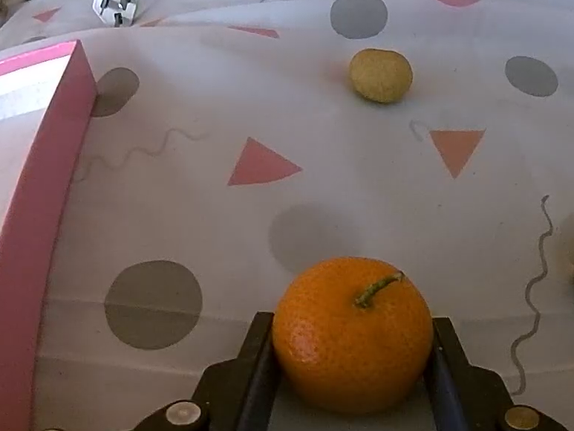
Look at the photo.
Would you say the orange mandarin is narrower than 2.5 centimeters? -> nope
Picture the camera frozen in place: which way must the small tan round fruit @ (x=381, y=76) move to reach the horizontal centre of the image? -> left
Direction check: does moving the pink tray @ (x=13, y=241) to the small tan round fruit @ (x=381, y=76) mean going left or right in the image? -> right
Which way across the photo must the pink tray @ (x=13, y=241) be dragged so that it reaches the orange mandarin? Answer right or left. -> right
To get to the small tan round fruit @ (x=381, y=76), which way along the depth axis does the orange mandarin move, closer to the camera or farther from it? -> farther
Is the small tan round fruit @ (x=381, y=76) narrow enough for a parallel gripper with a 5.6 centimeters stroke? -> yep
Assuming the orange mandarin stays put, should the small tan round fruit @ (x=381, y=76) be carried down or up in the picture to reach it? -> down
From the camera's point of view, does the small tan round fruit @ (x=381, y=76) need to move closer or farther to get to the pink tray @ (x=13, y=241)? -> closer
